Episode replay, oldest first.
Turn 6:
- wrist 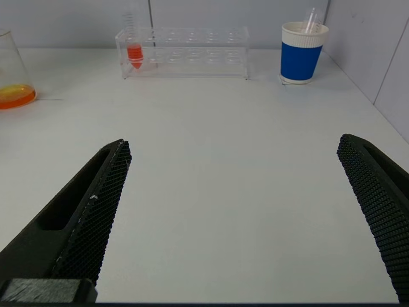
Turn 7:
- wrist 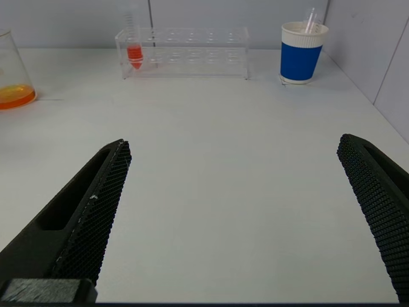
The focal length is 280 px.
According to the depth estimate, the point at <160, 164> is 33.3 cm from the camera.
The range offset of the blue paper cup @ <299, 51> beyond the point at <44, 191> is 15.6 cm.
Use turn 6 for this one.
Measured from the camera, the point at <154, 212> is 27.5 cm away.
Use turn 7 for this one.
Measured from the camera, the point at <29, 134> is 38.9 cm away.
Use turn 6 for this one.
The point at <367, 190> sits 9.9 cm from the camera.
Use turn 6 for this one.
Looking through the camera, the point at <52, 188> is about 30.4 cm away.
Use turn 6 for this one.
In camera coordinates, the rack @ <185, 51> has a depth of 58.3 cm.
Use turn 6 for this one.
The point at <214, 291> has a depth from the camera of 21.3 cm.
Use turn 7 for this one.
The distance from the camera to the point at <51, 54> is 64.5 cm.
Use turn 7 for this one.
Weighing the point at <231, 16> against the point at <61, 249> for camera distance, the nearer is the point at <61, 249>.
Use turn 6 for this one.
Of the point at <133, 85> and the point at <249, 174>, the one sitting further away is the point at <133, 85>.
